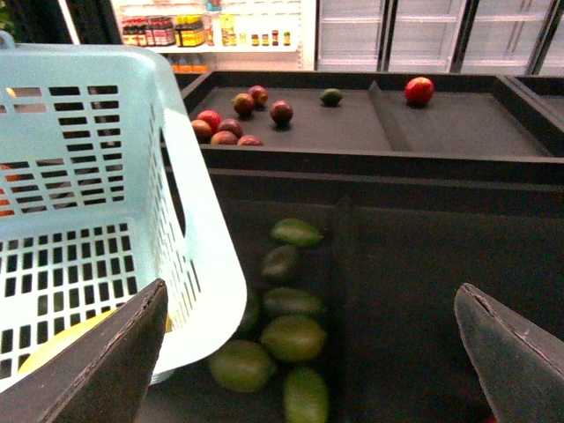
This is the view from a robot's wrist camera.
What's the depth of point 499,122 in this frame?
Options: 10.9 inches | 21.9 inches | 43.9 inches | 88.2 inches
43.9 inches
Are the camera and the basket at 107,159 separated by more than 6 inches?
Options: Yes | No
Yes
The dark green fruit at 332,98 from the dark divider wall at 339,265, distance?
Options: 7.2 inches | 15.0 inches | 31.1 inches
31.1 inches
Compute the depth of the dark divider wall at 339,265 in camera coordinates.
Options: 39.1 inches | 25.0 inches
25.0 inches
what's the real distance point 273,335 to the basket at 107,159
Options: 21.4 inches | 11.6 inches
11.6 inches
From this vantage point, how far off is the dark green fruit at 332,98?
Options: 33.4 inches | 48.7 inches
48.7 inches
